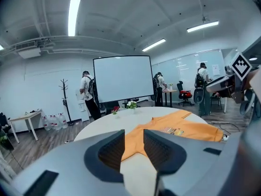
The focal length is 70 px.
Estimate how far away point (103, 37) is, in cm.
268.7
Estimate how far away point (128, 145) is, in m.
0.312
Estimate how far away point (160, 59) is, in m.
3.711
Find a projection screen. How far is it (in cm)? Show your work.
Pixel: (122, 77)
Opposite edges: (120, 56), (126, 99)
Size in pixels = sqrt((126 - 120)^2 + (99 - 56)^2) = 43 px
Actual size: about 87.7 cm
Distance = focal length * actual size / size in pixels = 70 * 87.7 / 43 = 142.8 cm
